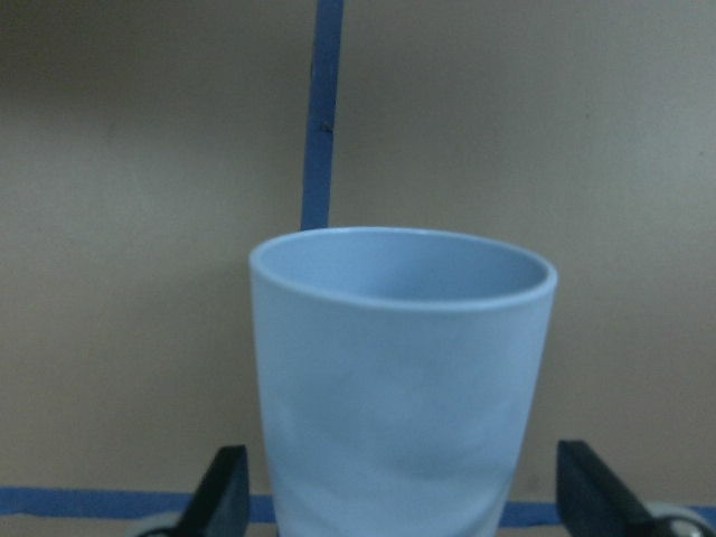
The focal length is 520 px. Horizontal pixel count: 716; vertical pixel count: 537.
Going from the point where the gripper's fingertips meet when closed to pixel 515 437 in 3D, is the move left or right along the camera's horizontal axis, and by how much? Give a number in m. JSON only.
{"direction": "right", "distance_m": 0.036}

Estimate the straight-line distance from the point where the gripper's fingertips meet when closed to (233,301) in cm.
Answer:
7.8

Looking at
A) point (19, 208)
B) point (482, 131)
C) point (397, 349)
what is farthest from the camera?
point (482, 131)

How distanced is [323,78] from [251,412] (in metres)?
0.125

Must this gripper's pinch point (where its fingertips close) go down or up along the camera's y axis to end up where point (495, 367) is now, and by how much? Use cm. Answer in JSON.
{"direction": "up", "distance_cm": 3.1}

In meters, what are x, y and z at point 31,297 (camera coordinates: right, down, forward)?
(-0.111, 0.009, 0.176)

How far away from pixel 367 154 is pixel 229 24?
0.068m

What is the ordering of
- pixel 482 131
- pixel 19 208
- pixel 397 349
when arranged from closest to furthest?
pixel 397 349 < pixel 19 208 < pixel 482 131

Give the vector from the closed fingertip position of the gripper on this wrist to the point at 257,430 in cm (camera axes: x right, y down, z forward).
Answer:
(-4.8, -0.1, 2.5)

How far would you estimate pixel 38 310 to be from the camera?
176 mm

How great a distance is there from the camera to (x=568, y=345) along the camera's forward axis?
20.4 centimetres

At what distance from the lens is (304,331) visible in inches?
5.12

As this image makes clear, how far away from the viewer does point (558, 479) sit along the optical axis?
0.146 metres

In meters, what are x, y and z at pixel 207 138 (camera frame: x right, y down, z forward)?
(-0.054, -0.047, 0.186)

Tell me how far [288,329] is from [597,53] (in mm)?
173

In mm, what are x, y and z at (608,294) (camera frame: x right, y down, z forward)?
(99, 10, 208)

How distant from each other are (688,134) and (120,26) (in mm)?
226

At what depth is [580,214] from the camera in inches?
8.15

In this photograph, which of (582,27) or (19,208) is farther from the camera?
(582,27)

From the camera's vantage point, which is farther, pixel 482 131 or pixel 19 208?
pixel 482 131

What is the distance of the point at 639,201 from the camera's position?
211mm

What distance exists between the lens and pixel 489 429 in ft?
0.479

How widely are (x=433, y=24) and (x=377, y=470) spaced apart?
0.534 ft

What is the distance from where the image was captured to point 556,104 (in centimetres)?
20.7

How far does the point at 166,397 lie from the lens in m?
0.181

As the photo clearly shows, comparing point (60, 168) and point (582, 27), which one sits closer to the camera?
point (60, 168)
